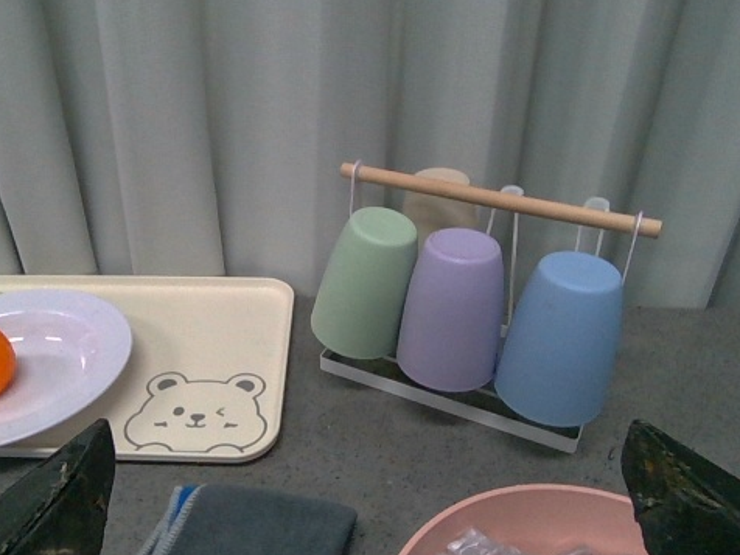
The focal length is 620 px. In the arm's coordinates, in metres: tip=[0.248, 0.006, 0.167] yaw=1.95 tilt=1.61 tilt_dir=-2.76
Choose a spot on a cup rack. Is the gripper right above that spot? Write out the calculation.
Cup rack: at (482, 406)
Spot straight below the gripper: below the picture
Gap right in the picture ≈ 0.128 m
Gap up in the picture ≈ 0.330 m
Picture right, in the arm's axes = (cos(yaw), sin(yaw)) = (cos(1.95), sin(1.95)) = (-0.370, 0.929)
Picture up, in the arm's axes = (-sin(yaw), cos(yaw)) = (-0.929, -0.370)
Move = gap right × picture right + gap up × picture up = 0.128 × (-0.370, 0.929) + 0.330 × (-0.929, -0.370) = (-0.354, -0.003) m
Goal = tip + move = (0.248, 0.006) + (-0.354, -0.003) = (-0.106, 0.003) m
Distance to move = √((-0.354)² + (-0.003)²) = 0.354 m
Lined up (within 0.02 m)? 0.354 ≥ 0.02, so no
